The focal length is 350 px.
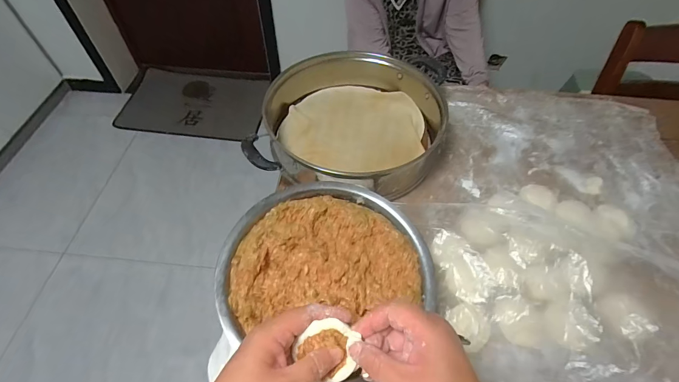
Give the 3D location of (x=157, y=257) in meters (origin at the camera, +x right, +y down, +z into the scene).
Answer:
(-0.735, 0.269, 1.406)

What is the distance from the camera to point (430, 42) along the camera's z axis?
3.821 feet

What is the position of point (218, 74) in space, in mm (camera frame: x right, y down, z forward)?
(-706, -681, 2038)

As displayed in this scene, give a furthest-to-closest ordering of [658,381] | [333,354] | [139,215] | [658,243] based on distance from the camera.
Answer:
[139,215] > [658,243] > [658,381] > [333,354]

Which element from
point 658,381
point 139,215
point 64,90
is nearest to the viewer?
point 658,381

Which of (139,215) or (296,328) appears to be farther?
(139,215)

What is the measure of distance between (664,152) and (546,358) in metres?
0.520

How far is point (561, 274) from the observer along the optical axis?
48.1 centimetres

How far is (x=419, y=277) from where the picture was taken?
45.3cm

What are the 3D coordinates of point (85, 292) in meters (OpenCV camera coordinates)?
(-0.969, 0.388, 1.326)

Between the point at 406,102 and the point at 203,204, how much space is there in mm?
1168

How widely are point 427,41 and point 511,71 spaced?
0.879 m

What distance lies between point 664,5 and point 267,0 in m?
1.472

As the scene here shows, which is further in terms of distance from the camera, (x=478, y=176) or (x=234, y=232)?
(x=478, y=176)

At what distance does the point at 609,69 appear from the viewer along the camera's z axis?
982 mm

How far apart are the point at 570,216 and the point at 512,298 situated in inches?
8.95

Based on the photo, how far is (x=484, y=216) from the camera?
536 mm

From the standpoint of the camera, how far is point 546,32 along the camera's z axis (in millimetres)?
1611

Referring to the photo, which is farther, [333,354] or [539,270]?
[539,270]

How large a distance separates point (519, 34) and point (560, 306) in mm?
1653

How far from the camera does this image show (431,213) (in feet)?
1.816

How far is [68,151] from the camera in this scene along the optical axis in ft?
5.517

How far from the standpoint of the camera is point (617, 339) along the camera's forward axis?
0.441 m
